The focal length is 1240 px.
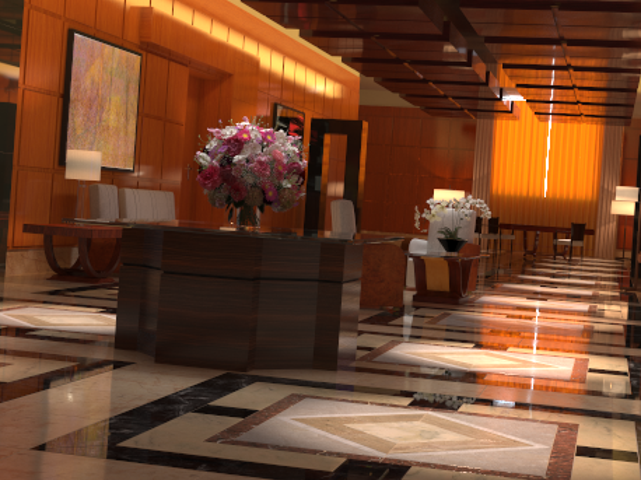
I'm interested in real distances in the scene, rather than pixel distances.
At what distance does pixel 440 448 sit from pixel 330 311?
2.10 metres

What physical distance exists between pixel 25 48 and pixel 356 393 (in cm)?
730

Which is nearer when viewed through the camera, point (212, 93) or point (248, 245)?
point (248, 245)

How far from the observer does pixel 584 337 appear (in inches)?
388

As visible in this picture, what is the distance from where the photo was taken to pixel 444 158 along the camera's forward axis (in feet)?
112

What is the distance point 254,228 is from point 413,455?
2722 millimetres

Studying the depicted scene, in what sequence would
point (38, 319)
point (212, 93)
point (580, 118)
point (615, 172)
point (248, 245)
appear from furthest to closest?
point (615, 172), point (580, 118), point (212, 93), point (38, 319), point (248, 245)

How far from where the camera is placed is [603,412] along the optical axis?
6072mm

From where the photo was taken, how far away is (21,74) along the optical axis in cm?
1208

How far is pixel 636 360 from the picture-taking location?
8.48 meters

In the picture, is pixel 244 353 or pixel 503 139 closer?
pixel 244 353

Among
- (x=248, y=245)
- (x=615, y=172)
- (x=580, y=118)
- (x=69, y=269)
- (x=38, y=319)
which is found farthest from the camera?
(x=615, y=172)

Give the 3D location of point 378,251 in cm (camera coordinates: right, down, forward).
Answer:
(51, 10, 1103)

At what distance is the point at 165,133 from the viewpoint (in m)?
16.1

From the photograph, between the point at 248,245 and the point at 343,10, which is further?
the point at 343,10

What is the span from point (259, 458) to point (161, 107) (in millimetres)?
11852

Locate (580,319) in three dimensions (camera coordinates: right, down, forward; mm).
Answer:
(2423, 741, 11642)

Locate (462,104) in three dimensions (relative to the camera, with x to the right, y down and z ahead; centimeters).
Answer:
(309, -296, 2691)

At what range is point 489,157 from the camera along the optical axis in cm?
3362

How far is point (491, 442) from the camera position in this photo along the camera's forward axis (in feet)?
16.5

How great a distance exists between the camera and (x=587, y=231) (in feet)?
94.4

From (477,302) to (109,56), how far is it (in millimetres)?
4989

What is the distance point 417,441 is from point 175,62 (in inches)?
473
